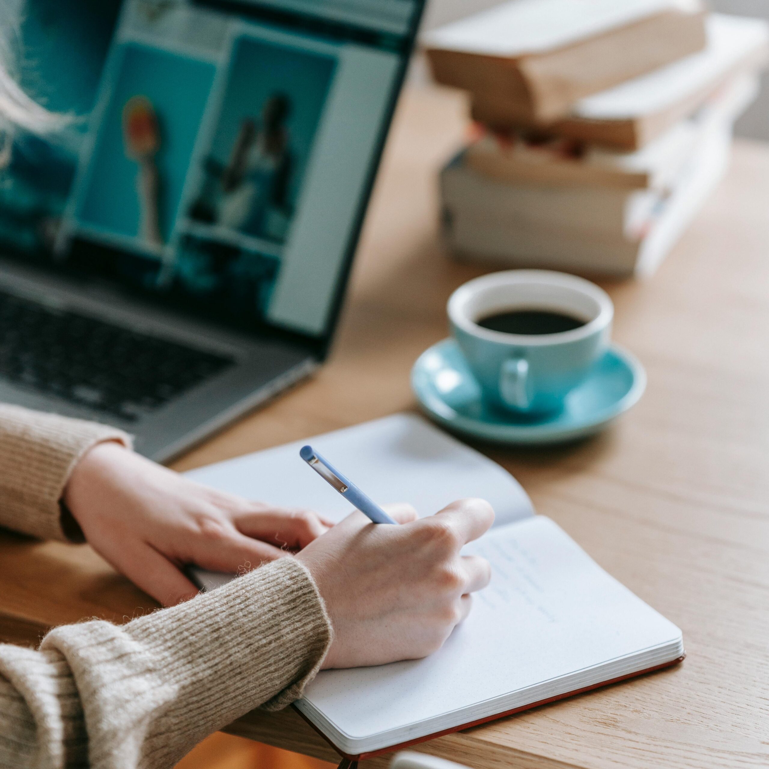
What's the coffee cup seen at 530,334's width? Report lengths in centimetres.

9.6 centimetres.

checking depth order, the teal saucer seen at 504,427 or the book seen at 508,617 nearer the camera?

The book.

What's the depth to the blue pen seen at 344,486? Report lengths in centimetres.

64.5 centimetres.

I want to know how far the coffee cup seen at 530,334 is from the camera. Report lengths in centimetres.

84.6 centimetres.

